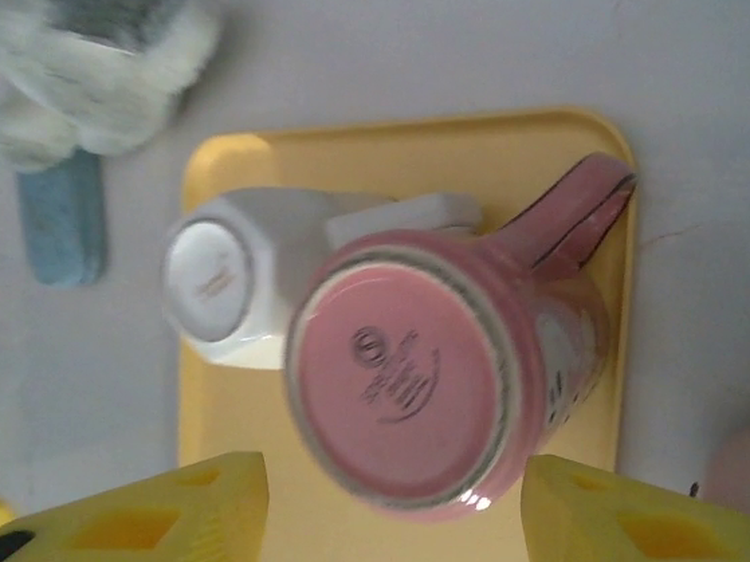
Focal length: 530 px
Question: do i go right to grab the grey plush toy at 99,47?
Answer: no

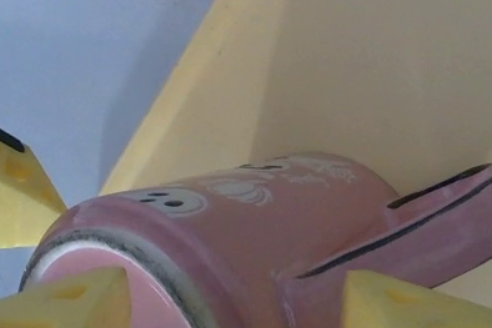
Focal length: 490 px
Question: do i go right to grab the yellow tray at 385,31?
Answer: yes

